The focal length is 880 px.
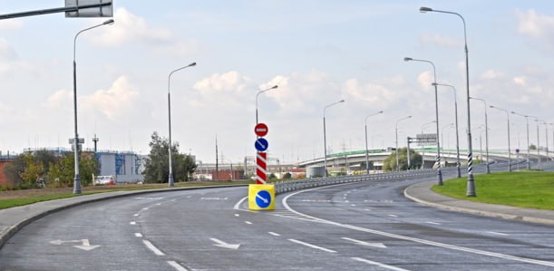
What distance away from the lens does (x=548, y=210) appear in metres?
32.7

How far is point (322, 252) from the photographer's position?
58.7 feet

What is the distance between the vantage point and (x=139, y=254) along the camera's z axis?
1773cm

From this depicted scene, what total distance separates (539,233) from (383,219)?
7.14 m

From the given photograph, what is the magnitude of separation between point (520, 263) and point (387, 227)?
10.6 meters

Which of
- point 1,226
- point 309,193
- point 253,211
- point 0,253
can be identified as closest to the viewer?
point 0,253

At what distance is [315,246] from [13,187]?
4810cm

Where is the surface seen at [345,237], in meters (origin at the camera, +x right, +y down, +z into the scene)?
(1.69, 2.53, 21.82)

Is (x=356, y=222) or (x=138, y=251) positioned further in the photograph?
(x=356, y=222)

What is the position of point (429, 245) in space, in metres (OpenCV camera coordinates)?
(3.37, 2.43, 19.71)

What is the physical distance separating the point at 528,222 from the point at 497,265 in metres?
14.4

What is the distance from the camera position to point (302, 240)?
2094 cm

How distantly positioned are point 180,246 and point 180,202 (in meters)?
24.1

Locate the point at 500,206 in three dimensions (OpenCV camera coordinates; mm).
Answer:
(9252, 2928, 36998)

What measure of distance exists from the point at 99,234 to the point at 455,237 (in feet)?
30.3

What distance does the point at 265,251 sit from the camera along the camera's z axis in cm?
1816

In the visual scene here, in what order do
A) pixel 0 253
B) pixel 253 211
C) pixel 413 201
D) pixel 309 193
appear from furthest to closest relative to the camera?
pixel 309 193 > pixel 413 201 > pixel 253 211 > pixel 0 253

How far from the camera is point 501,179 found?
75329 millimetres

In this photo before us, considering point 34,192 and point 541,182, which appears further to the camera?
point 541,182

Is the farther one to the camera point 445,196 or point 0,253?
point 445,196

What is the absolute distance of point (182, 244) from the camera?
20070 mm

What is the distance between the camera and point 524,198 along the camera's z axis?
144 ft

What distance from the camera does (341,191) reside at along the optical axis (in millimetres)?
65911
